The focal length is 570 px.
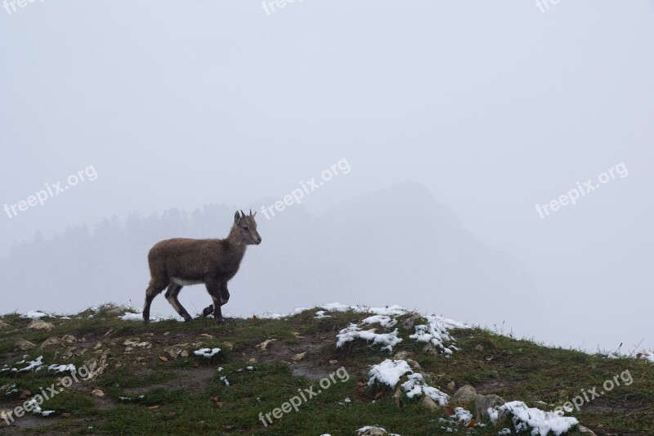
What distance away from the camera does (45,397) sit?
986 centimetres

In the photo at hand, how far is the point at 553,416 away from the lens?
7262 millimetres

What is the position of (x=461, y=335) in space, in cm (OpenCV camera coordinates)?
(291, 255, 1227)

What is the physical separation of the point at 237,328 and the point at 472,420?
745 cm

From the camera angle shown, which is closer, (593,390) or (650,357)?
(593,390)

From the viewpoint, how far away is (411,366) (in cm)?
995

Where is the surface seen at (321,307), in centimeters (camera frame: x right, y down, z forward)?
(-15, 243, 1548)

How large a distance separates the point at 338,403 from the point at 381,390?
722 mm

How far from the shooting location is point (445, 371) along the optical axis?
10.2 meters

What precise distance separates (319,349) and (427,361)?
2461 millimetres

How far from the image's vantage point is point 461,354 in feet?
36.6

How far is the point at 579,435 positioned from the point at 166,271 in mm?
11558

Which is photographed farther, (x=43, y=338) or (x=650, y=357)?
(x=43, y=338)

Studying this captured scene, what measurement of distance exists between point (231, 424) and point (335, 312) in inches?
257

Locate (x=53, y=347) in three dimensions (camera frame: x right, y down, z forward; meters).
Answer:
(-6.10, 2.88, 12.65)

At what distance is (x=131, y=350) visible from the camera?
12.2m

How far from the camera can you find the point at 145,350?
12297 millimetres

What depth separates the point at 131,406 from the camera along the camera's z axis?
9.41 metres

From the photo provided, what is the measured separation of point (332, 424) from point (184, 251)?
8704 millimetres

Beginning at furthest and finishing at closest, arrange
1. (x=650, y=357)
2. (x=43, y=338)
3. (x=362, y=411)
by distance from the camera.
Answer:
(x=43, y=338) > (x=650, y=357) > (x=362, y=411)

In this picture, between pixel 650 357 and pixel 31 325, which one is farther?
pixel 31 325

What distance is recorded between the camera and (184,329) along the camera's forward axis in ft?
46.4

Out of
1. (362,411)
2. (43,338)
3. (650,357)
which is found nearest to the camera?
(362,411)
